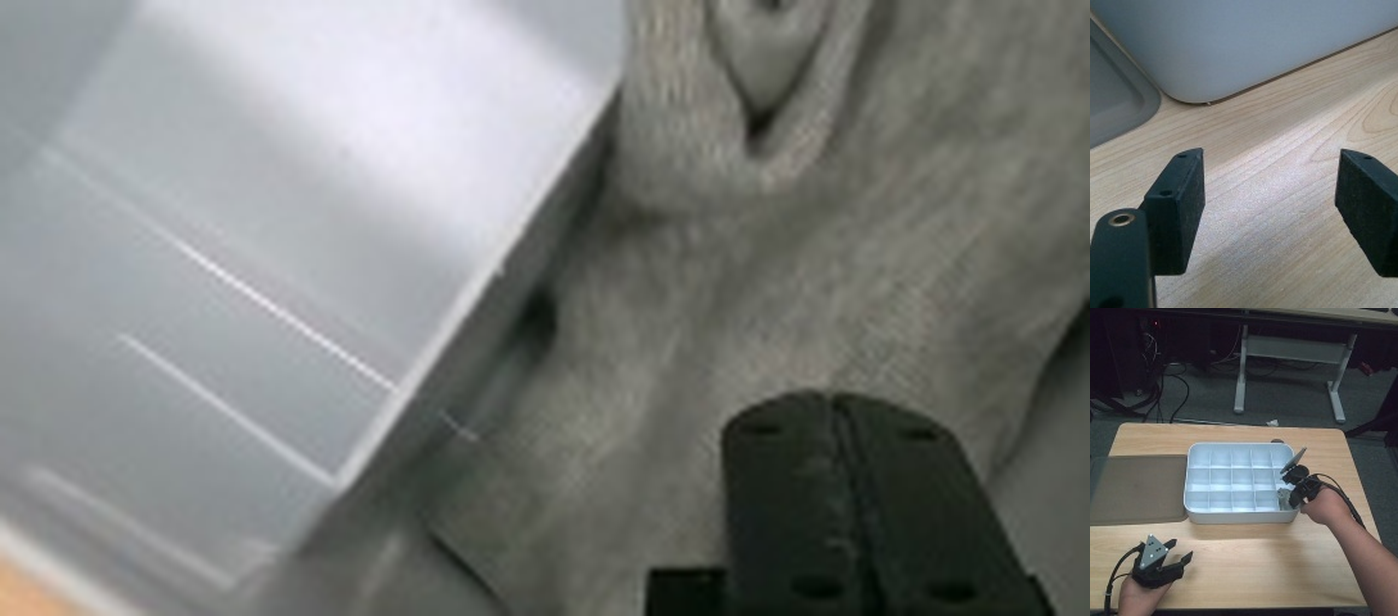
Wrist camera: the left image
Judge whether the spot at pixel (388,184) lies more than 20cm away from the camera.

no

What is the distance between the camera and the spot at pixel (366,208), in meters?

Approximately 0.165m.

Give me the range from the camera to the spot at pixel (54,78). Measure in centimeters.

It's about 16.2cm away.

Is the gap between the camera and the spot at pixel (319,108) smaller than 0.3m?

yes

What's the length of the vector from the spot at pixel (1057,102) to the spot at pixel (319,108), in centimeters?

Roughly 9.5cm in a straight line.

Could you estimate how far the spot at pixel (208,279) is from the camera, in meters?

It's about 0.165m away.

